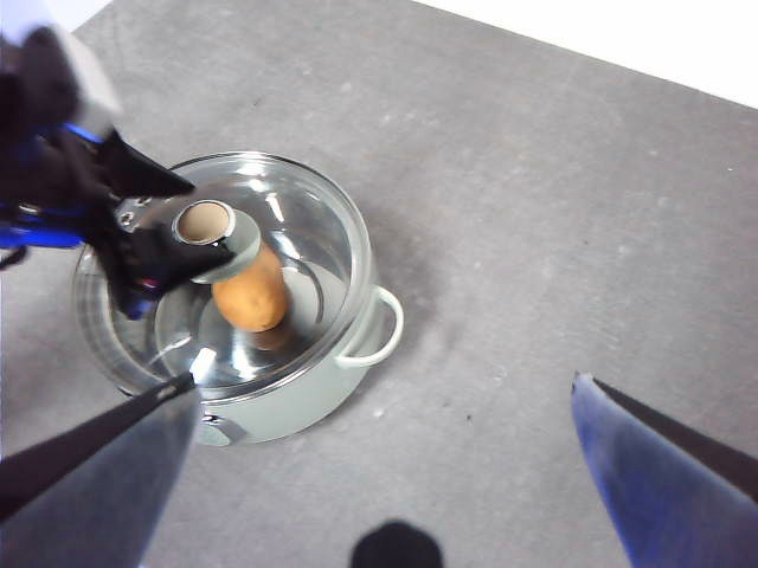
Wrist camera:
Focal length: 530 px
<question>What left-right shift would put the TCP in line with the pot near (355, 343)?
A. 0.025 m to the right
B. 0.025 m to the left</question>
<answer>B</answer>
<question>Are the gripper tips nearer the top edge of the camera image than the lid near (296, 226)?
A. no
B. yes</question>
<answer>A</answer>
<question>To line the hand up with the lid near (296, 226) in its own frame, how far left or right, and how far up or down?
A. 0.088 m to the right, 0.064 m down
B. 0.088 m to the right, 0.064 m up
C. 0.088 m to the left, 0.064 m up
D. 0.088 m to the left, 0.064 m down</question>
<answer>D</answer>
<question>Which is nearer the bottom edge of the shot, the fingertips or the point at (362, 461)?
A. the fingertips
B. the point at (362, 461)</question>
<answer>B</answer>
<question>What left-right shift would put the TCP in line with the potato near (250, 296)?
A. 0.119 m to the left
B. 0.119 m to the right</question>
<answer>A</answer>
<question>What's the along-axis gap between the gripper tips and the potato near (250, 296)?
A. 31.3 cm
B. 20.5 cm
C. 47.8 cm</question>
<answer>A</answer>
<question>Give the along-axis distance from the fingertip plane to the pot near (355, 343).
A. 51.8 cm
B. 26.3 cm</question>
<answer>B</answer>
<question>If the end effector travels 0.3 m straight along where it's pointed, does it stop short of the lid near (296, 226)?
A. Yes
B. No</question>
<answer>A</answer>
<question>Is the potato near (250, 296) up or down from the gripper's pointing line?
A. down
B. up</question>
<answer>A</answer>
